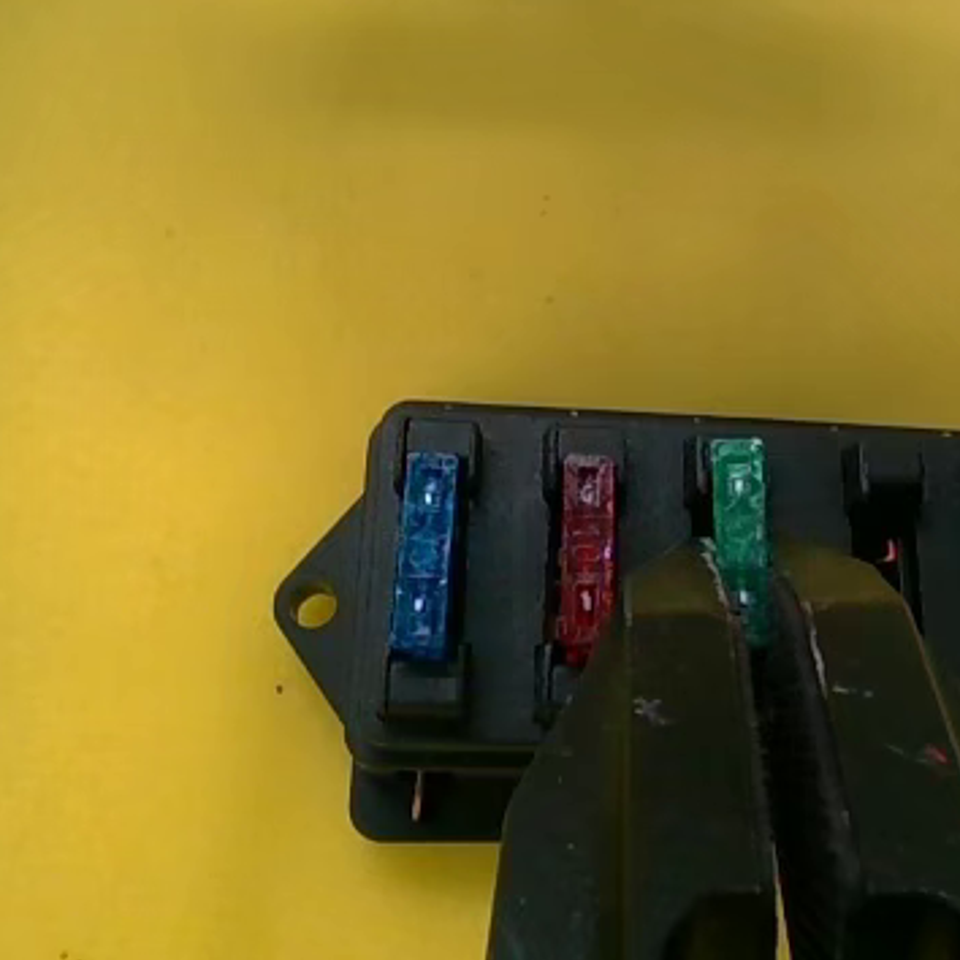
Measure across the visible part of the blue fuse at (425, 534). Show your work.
True span ≈ 2.1 cm
Endpoints: (418, 660), (430, 454)
Apparent span = sqrt((430 - 418)^2 + (660 - 454)^2) = 206 px
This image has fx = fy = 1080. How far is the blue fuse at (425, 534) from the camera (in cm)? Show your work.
Distance from the camera = focal length * true span / apparent span = 1080 * 2.1 / 206 = 11.0 cm
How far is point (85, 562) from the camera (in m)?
0.121
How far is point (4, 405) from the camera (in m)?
0.126
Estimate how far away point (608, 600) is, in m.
0.111
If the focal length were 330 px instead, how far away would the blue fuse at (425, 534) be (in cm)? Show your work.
Distance from the camera = focal length * true span / apparent span = 330 * 2.1 / 206 = 3.4 cm
